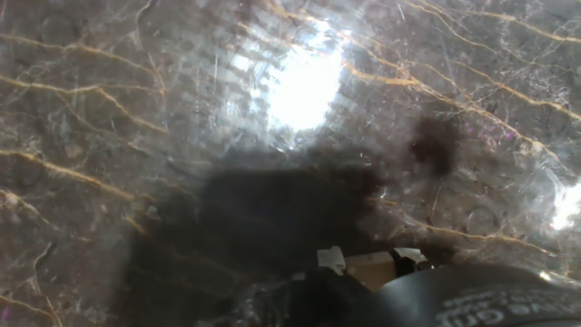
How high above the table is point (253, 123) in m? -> 0.000 m
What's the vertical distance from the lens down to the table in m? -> 0.231 m
